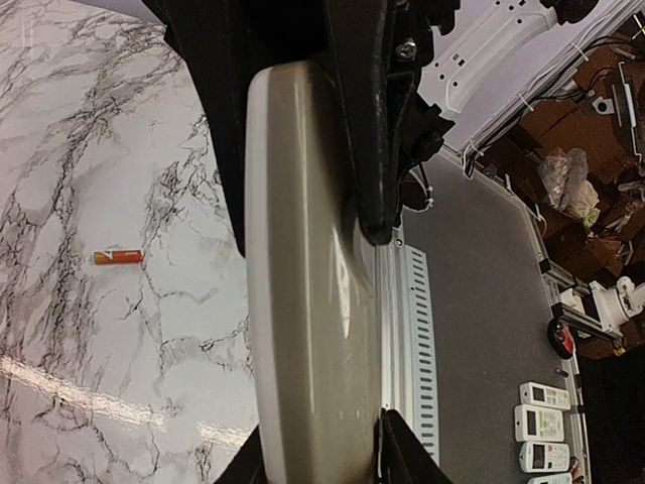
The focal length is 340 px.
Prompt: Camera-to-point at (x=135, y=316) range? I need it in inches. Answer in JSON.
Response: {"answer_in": 9.7}

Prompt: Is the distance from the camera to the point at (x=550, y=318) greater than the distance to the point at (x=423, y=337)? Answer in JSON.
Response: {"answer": true}

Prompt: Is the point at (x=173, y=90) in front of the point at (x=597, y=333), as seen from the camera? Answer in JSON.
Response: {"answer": true}

